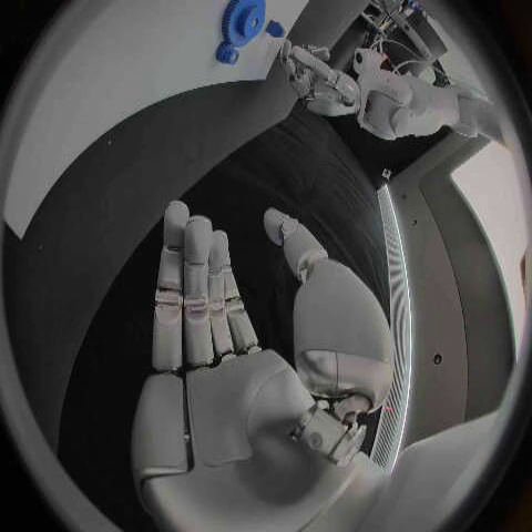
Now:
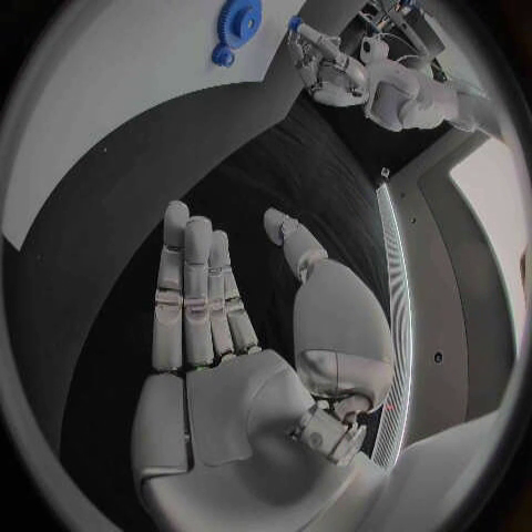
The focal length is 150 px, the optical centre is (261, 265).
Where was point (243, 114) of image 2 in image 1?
[244, 113]
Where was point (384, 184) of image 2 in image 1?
[385, 185]
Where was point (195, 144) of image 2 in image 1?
[196, 142]
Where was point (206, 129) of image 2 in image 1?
[207, 127]
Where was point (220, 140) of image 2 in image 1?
[220, 138]
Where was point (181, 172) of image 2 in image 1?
[181, 170]
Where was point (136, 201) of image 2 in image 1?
[137, 198]
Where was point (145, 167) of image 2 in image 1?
[146, 165]
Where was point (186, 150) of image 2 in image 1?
[187, 148]
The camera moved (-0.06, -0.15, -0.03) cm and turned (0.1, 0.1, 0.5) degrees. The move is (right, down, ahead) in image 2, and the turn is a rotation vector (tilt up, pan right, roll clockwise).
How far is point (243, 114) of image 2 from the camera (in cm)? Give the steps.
Match in image 1: (244, 113)
Lens distortion: small
Corrected for the turn = (244, 113) rotated by (-0.1, -0.1, -0.5) degrees = (242, 114)
Shift in x = 242 - 243 = -1 px, too small to triangulate
Estimated depth ≈ 27.7 cm
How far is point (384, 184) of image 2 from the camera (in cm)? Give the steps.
Match in image 1: (385, 185)
Lens distortion: too large to triangulate
Estimated depth ≈ 191.6 cm
